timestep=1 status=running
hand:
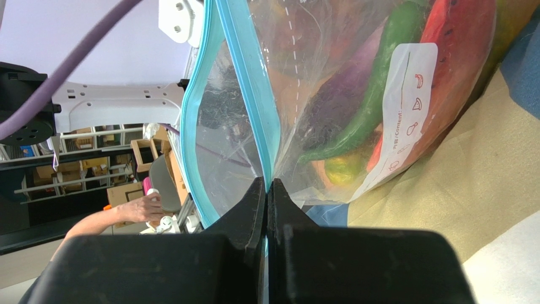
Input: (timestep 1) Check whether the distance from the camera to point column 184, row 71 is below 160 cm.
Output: yes
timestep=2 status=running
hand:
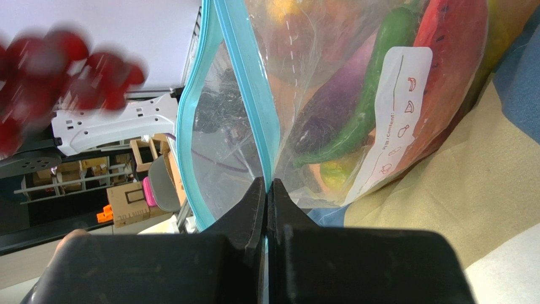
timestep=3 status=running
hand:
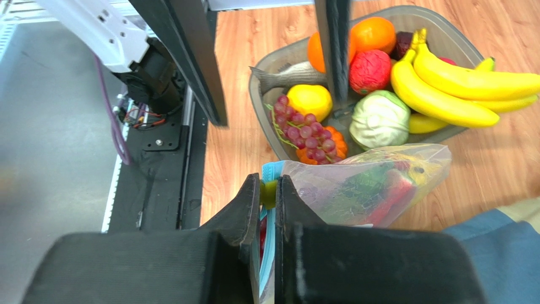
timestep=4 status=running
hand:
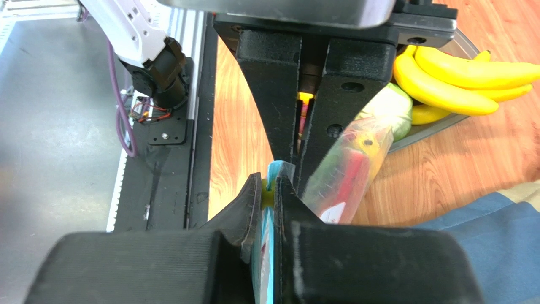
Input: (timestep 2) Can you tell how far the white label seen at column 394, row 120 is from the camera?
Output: Approximately 18.0 cm.
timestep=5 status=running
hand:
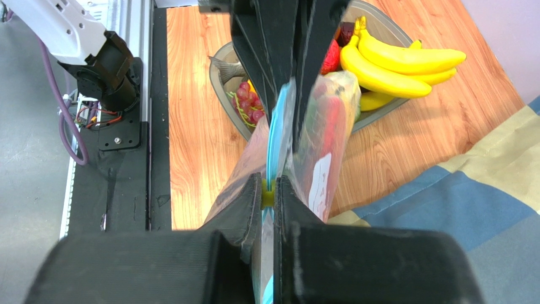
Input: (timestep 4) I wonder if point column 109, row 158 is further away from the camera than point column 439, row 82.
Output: yes
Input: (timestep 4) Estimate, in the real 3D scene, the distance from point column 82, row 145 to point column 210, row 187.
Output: I get 26.8 cm.
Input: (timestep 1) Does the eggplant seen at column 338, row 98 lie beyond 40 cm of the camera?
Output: no
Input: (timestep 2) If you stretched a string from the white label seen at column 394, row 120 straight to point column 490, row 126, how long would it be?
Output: The distance is about 5.3 cm.
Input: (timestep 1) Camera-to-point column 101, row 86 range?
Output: The depth is 43.3 cm.
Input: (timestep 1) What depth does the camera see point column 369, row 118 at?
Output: 18.0 cm from the camera.
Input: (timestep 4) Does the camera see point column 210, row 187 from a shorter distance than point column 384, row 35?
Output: no
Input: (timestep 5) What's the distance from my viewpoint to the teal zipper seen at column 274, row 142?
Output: Estimated at 14.1 cm.
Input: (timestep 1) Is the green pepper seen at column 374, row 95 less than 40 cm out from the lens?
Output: yes
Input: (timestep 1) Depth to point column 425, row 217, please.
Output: Point column 425, row 217 sits about 19.7 cm away.
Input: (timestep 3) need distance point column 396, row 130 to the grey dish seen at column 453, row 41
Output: About 20.5 cm, straight-line.
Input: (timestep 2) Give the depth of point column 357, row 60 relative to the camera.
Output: It's about 16.4 cm away.
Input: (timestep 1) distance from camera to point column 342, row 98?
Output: The camera is 17.6 cm from point column 342, row 98.
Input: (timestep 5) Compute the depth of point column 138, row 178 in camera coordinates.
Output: Somewhere near 45.9 cm.
